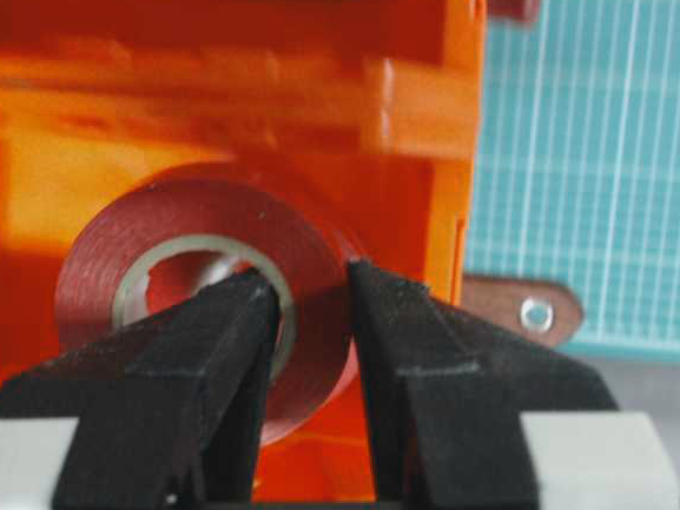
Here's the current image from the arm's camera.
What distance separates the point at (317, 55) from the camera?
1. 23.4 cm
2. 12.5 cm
1
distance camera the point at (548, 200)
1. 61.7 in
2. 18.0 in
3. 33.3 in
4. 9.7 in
2
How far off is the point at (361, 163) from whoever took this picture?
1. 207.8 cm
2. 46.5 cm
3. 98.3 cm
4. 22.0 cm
4
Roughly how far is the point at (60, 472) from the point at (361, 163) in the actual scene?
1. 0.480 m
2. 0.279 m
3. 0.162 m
3
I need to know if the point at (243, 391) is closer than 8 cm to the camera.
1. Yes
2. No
2
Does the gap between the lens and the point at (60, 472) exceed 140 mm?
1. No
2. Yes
1
